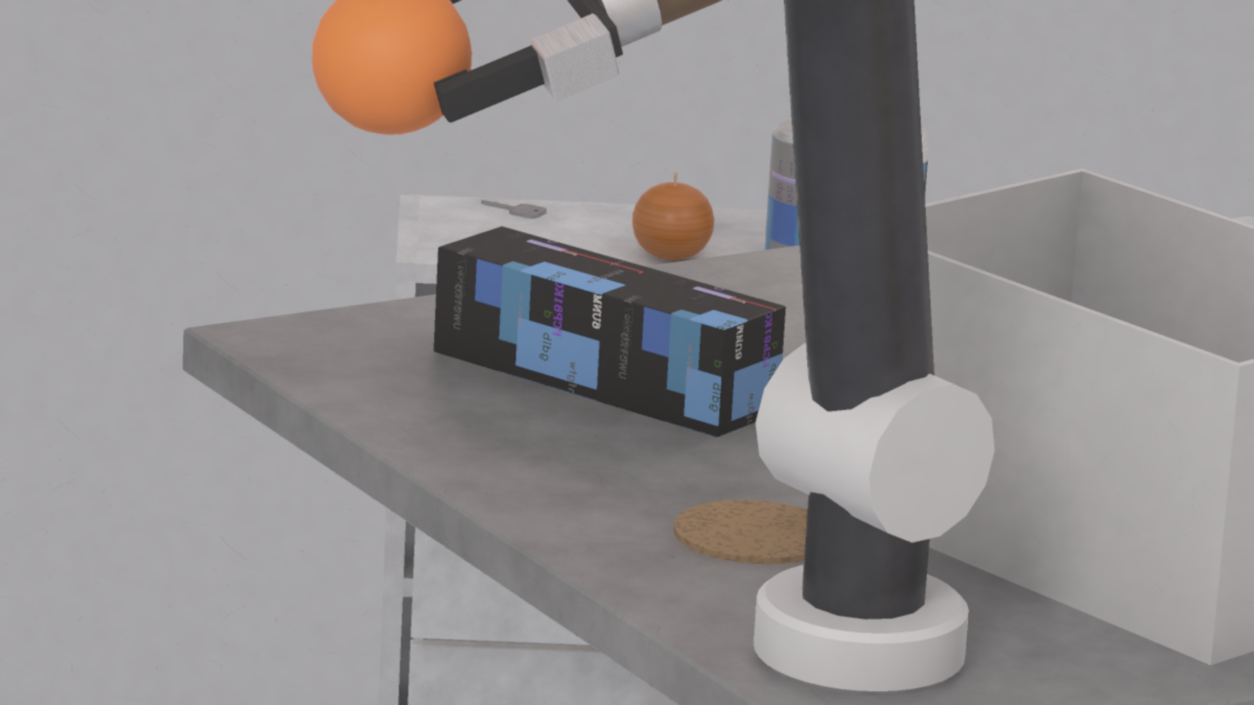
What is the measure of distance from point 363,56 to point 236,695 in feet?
8.43

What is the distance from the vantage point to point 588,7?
93.85 inches

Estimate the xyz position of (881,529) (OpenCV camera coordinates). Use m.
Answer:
(0.132, 0.092, 2.621)

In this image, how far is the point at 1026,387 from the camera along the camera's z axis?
2.78 m

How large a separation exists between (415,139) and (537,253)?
3.60 metres

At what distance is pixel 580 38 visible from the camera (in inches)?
92.86

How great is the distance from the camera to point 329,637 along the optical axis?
502.2cm

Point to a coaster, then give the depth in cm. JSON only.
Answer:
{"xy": [745, 531], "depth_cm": 285.8}

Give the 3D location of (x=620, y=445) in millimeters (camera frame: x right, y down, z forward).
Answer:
(-4, 55, 2996)

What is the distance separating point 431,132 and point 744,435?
3745 millimetres

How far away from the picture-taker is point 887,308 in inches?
102.10

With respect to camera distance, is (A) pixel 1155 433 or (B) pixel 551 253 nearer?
(A) pixel 1155 433

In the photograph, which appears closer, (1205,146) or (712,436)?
(712,436)

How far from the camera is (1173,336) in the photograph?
2.96 metres

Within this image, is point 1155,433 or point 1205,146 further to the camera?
point 1205,146

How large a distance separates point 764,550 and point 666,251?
117.2 centimetres

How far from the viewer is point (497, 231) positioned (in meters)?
3.15

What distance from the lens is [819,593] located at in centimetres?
266.2
